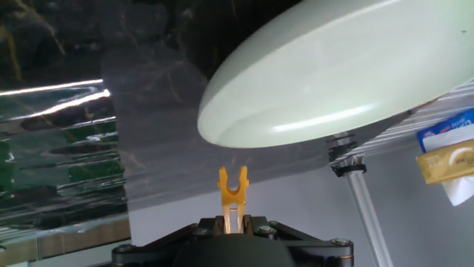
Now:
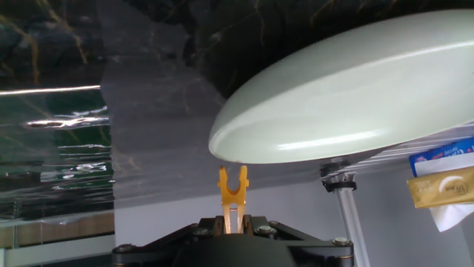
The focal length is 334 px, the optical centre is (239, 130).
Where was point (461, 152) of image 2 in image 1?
[469, 122]
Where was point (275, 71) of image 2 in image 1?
[250, 42]
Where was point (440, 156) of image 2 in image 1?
[447, 129]
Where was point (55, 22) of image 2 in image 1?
[24, 11]
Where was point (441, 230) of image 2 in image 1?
[454, 204]
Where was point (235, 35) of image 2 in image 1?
[207, 10]
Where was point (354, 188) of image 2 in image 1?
[364, 171]
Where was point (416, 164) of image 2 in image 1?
[424, 139]
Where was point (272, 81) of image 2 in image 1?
[248, 52]
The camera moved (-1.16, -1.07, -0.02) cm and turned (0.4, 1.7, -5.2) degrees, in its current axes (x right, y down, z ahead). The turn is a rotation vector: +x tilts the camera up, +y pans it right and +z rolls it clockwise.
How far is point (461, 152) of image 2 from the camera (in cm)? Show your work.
In image 1: (469, 122)
Lens distortion: small
Without the rotation = (469, 122) rotated by (-0.4, -1.7, 5.2) degrees = (454, 144)
Disparity in y = 144 - 152 = -8 px, too small to triangulate
Depth ~ 53.4 cm
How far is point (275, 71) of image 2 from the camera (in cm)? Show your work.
In image 1: (250, 42)
Lens distortion: small
Without the rotation = (250, 42) rotated by (-0.4, -1.7, 5.2) degrees = (248, 45)
Disparity in x = 248 - 275 = -27 px
Pixels from centre = 248 - 239 = 9 px
Depth = (focal length * move right - pixels from centre * move ahead) / disparity = (334 * (-1.16) - 9 * (-0.02)) / (-27) = (-387.44 - (-0.18)) / (-27) = -387.26 / (-27) = 14.3 cm
